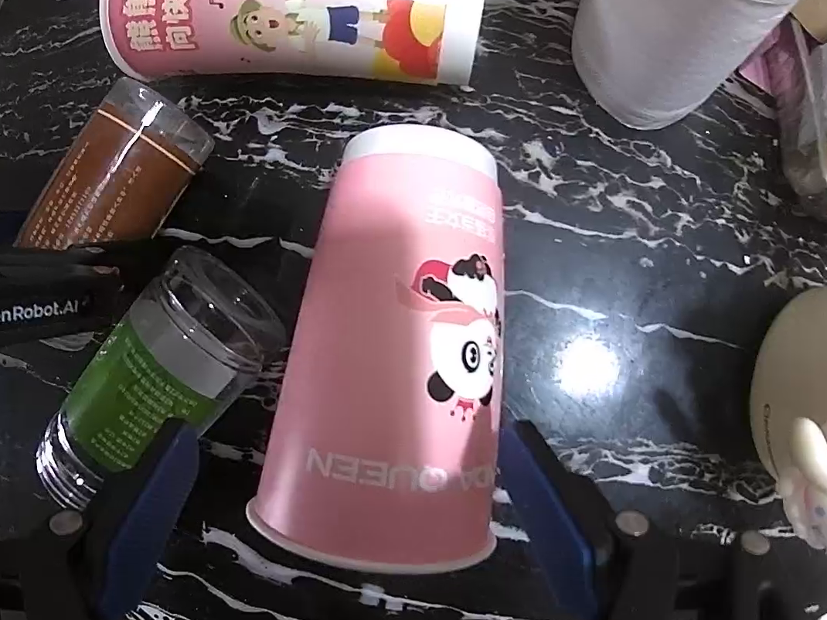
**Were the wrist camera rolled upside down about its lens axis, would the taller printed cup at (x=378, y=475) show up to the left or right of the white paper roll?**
right

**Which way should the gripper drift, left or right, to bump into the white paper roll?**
right

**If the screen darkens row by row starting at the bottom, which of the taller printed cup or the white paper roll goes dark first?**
the taller printed cup

